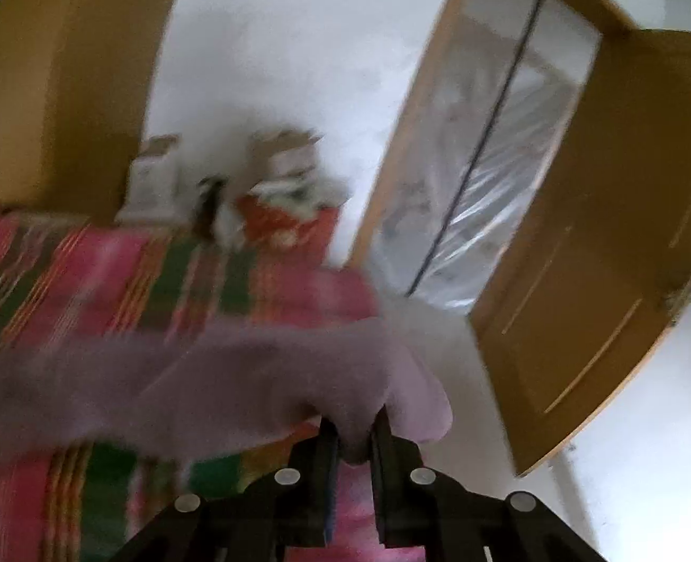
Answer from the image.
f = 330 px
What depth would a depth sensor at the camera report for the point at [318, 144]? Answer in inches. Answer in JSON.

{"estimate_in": 43.0}

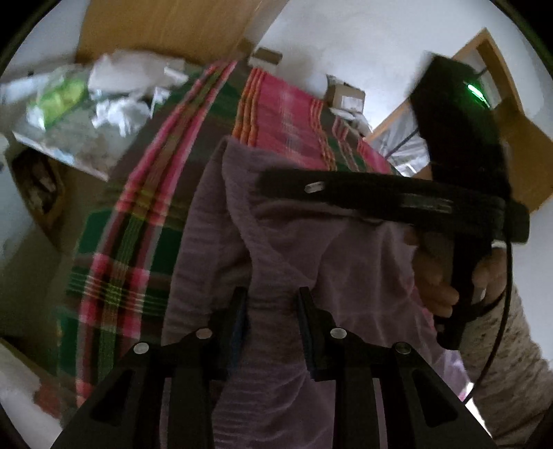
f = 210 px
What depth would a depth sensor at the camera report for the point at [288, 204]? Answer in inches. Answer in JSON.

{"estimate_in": 7.1}

